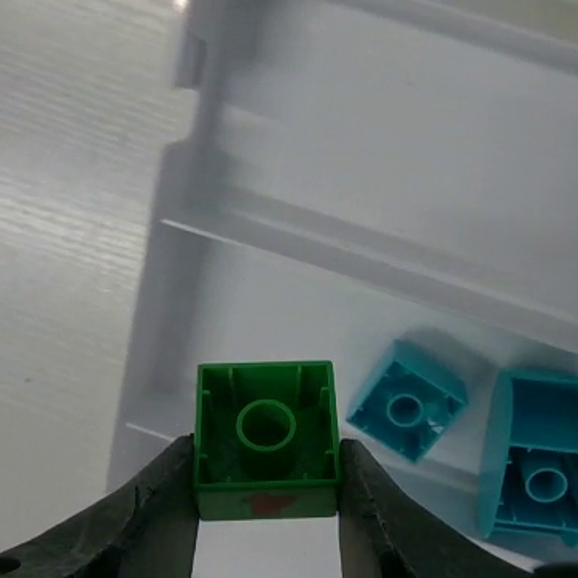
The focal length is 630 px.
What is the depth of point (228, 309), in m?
0.245
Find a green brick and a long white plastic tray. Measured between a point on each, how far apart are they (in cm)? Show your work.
Green brick: pixel (266, 433), depth ≈ 14.4 cm
Long white plastic tray: pixel (446, 171), depth ≈ 21.1 cm
Gap across the image ≈ 10.1 cm
Depth gap = 21.1 − 14.4 = 6.7 cm
Distance = √(gap across the image² + depth gap²) = √(10.1² + 6.7²) = 12.1 cm
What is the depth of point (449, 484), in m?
0.255
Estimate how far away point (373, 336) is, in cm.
23.8
